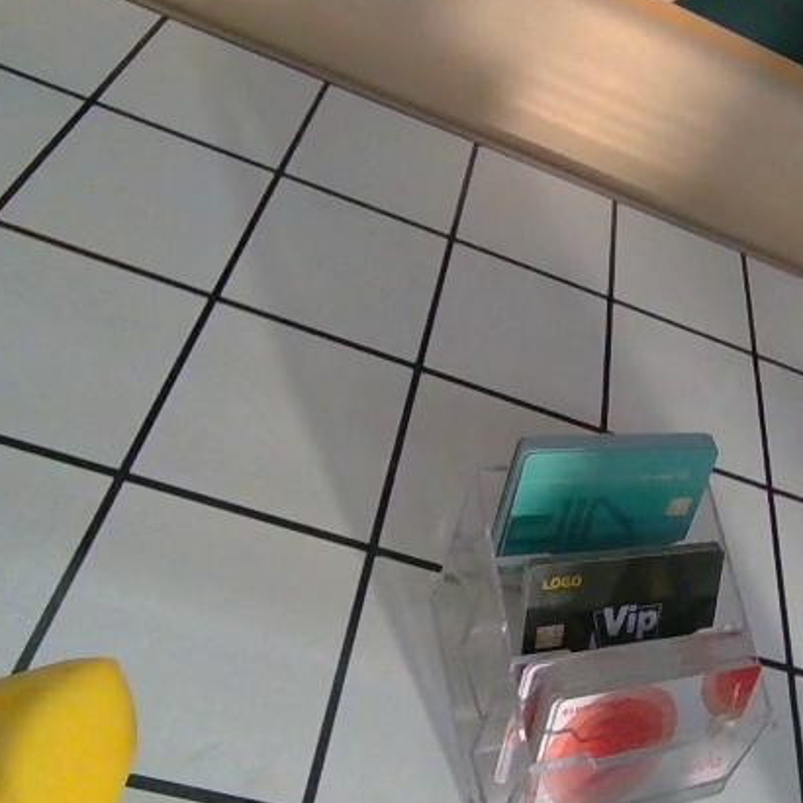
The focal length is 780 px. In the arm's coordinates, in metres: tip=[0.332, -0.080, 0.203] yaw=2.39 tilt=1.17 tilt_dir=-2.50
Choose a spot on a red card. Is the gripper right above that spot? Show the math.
Red card: at (614, 737)
Where the gripper would land: below the picture
Offset right in the picture ≈ 0.101 m
Offset up in the picture ≈ 0.046 m
Picture right, in the arm's axes = (cos(yaw), sin(yaw)) = (cos(2.39), sin(2.39)) = (-0.731, 0.683)
Picture up, in the arm's axes = (-sin(yaw), cos(yaw)) = (-0.683, -0.731)
Move = offset right × picture right + offset up × picture up = 0.101 × (-0.731, 0.683) + 0.046 × (-0.683, -0.731) = (-0.105, 0.035) m
New position = tip + move = (0.332, -0.080) + (-0.105, 0.035) = (0.227, -0.045) m
Distance to move = √((-0.105)² + 0.035²) = 0.111 m
Lined up (within 0.02 m)? 0.111 ≥ 0.02, so no
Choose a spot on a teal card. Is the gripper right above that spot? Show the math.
Teal card: at (604, 498)
Where the gripper would land: below the picture
Offset right in the picture ≈ 0.092 m
Offset up in the picture ≈ 0.127 m
Picture right, in the arm's axes = (cos(yaw), sin(yaw)) = (cos(2.39), sin(2.39)) = (-0.731, 0.683)
Picture up, in the arm's axes = (-sin(yaw), cos(yaw)) = (-0.683, -0.731)
Move = offset right × picture right + offset up × picture up = 0.092 × (-0.731, 0.683) + 0.127 × (-0.683, -0.731) = (-0.154, -0.030) m
New position = tip + move = (0.332, -0.080) + (-0.154, -0.030) = (0.178, -0.110) m
Distance to move = √((-0.154)² + (-0.030)²) = 0.157 m
Lined up (within 0.02 m)? 0.157 ≥ 0.02, so no
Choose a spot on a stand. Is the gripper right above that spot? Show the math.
Stand: at (469, 629)
Where the gripper would land: below the picture
Offset right in the picture ≈ 0.052 m
Offset up in the picture ≈ 0.081 m
Picture right, in the arm's axes = (cos(yaw), sin(yaw)) = (cos(2.39), sin(2.39)) = (-0.731, 0.683)
Picture up, in the arm's axes = (-sin(yaw), cos(yaw)) = (-0.683, -0.731)
Move = offset right × picture right + offset up × picture up = 0.052 × (-0.731, 0.683) + 0.081 × (-0.683, -0.731) = (-0.093, -0.024) m
New position = tip + move = (0.332, -0.080) + (-0.093, -0.024) = (0.239, -0.104) m
Distance to move = √((-0.093)² + (-0.024)²) = 0.096 m
Lined up (within 0.02 m)? 0.096 ≥ 0.02, so no
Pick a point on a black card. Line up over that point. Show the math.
Black card: at (623, 612)
Where the gripper would land: below the picture
Offset right in the picture ≈ 0.105 m
Offset up in the picture ≈ 0.090 m
Picture right, in the arm's axes = (cos(yaw), sin(yaw)) = (cos(2.39), sin(2.39)) = (-0.731, 0.683)
Picture up, in the arm's axes = (-sin(yaw), cos(yaw)) = (-0.683, -0.731)
Move = offset right × picture right + offset up × picture up = 0.105 × (-0.731, 0.683) + 0.090 × (-0.683, -0.731) = (-0.138, 0.006) m
New position = tip + move = (0.332, -0.080) + (-0.138, 0.006) = (0.194, -0.074) m
Distance to move = √((-0.138)² + 0.006²) = 0.138 m
Lined up before moving (within 0.02 m)? 0.138 ≥ 0.02, so no
